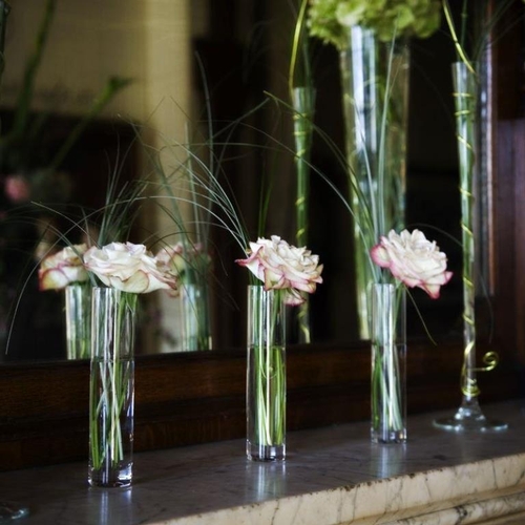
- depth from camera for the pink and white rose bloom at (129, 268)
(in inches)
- roughly 52.1 in
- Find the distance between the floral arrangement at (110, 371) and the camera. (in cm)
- roughly 135.4 cm
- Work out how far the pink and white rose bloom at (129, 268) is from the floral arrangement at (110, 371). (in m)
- roughly 0.095 m
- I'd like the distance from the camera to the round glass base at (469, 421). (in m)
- roughly 1.692 m
